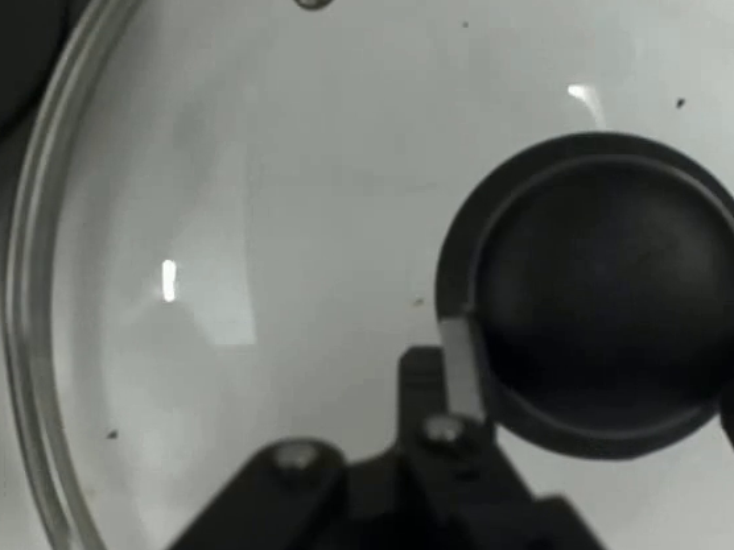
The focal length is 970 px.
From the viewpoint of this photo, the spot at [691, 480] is 24.5 cm away.
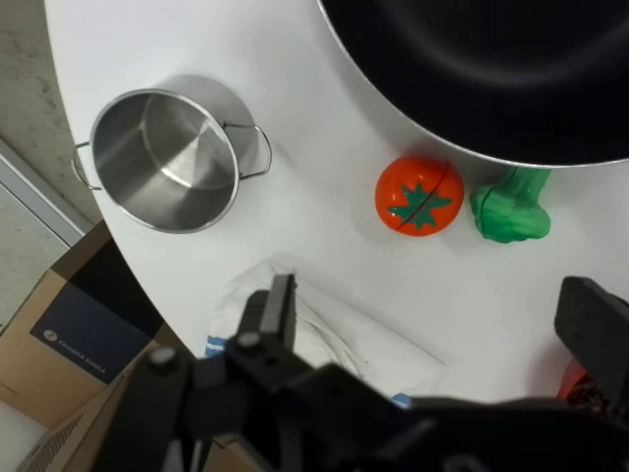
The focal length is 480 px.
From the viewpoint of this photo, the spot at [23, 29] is 110.4 cm away.
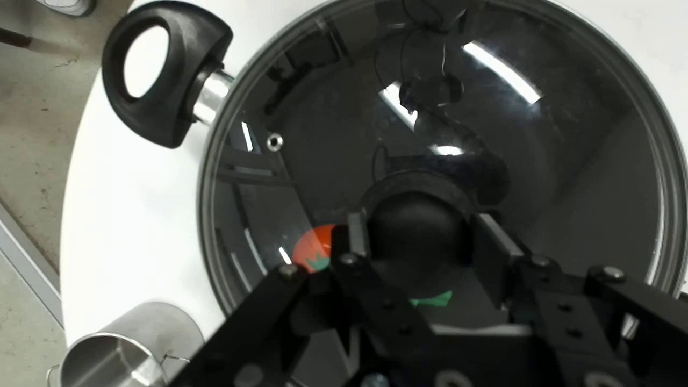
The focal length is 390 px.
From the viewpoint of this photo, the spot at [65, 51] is 111.8 cm away.
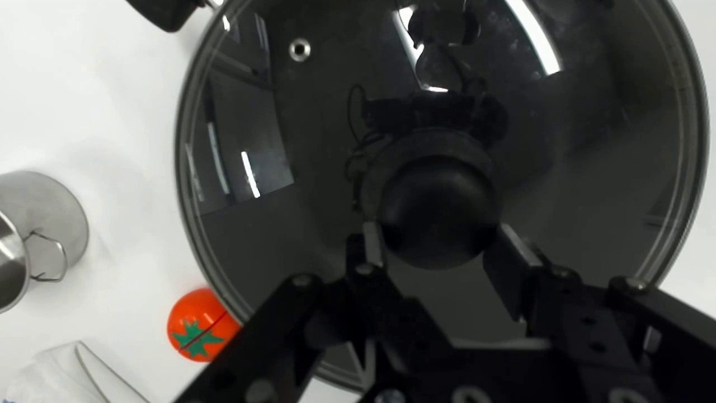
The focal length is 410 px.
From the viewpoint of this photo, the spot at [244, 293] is 20.9 cm away.
